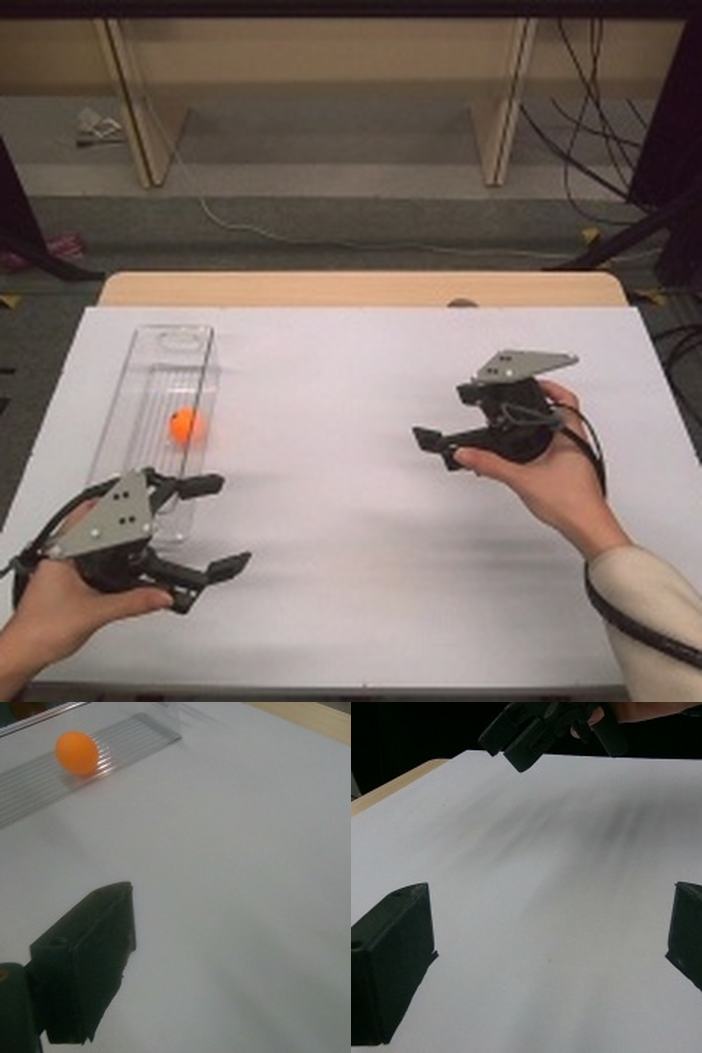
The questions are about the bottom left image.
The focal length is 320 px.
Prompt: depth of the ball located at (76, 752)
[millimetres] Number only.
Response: 328

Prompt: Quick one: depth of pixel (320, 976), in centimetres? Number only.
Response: 18.1

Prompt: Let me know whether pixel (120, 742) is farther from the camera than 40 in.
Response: Nope.

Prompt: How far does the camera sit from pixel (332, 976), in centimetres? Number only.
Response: 17.9

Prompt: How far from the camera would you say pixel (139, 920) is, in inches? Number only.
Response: 9.1

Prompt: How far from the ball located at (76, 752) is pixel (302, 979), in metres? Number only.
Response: 0.290

